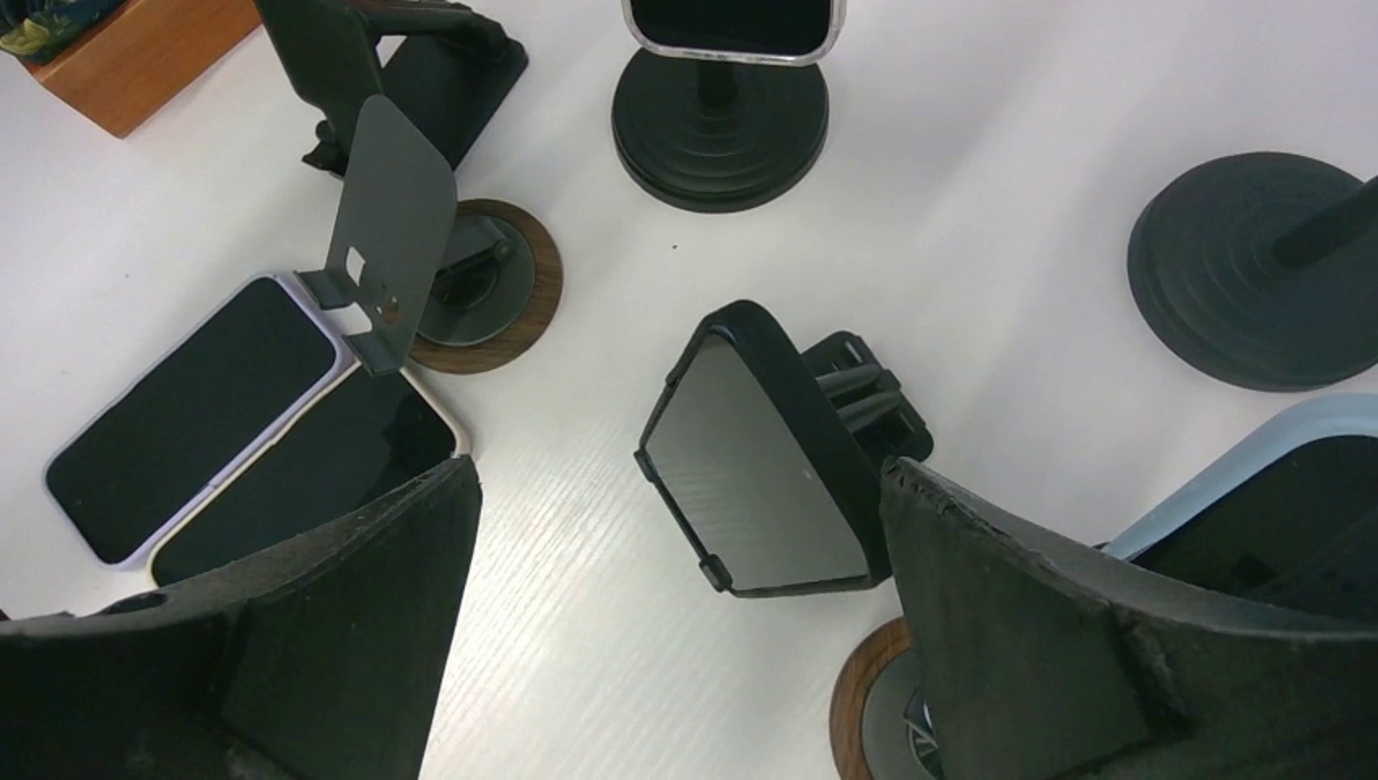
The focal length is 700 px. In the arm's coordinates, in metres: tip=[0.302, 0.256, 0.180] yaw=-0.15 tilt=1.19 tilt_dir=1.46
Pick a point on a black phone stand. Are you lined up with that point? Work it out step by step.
Black phone stand: pixel (1255, 236)
Where the gripper would land if it went straight down: (710, 531)
Offset right in the picture ~ 0.242 m
Offset up in the picture ~ 0.130 m
Picture right, in the arm's axes = (cos(yaw), sin(yaw)) = (cos(-0.15), sin(-0.15)) = (0.989, -0.149)
Picture up, in the arm's axes = (-sin(yaw), cos(yaw)) = (0.149, 0.989)
Move = offset right * picture right + offset up * picture up = 0.242 * (0.989, -0.149) + 0.130 * (0.149, 0.989) = (0.259, 0.093) m
Target = tip + move = (0.302, 0.256) + (0.259, 0.093) = (0.561, 0.349) m
Distance to move = sqrt(0.259**2 + 0.093**2) = 0.275 m
Lined up (within 0.02 m)? 0.275 >= 0.02, so no
